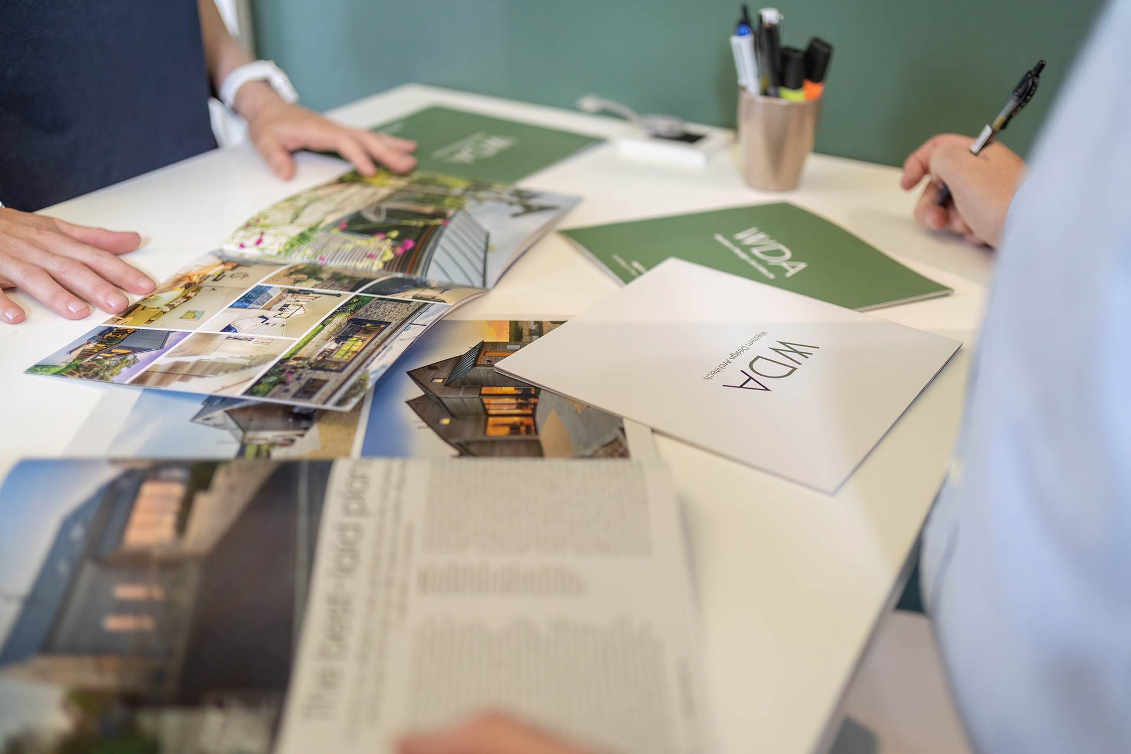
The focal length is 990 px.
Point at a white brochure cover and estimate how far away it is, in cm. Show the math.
Pixel: (740, 371)
Edges: (495, 364), (919, 391)
Size in pixels = √((919 − 495)² + (391 − 364)²) = 425 px
Actual size ≈ 26.6 cm
Distance = focal length × actual size / size in pixels = 990 × 26.6 / 425 = 62.0 cm
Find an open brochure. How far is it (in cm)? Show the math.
Pixel: (382, 416)
Edges: (73, 439), (648, 430)
Size in pixels = √((648 − 73)² + (439 − 430)²) = 575 px
Actual size ≈ 33.3 cm
Distance = focal length × actual size / size in pixels = 990 × 33.3 / 575 = 57.3 cm
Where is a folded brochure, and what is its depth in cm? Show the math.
Pixel: (317, 290)
Edges: (32, 371), (575, 199)
Size in pixels = √((575 − 32)² + (371 − 199)²) = 570 px
Actual size ≈ 39.7 cm
Distance = focal length × actual size / size in pixels = 990 × 39.7 / 570 = 69.0 cm
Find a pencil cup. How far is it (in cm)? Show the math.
Pixel: (775, 139)
Edges: (768, 190), (780, 99)
Size in pixels = √((780 − 768)² + (190 − 99)²) = 92 px
Actual size ≈ 8.0 cm
Distance = focal length × actual size / size in pixels = 990 × 8.0 / 92 = 86.1 cm
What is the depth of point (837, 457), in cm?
55.5
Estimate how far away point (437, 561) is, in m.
0.46
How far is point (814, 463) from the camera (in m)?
0.55
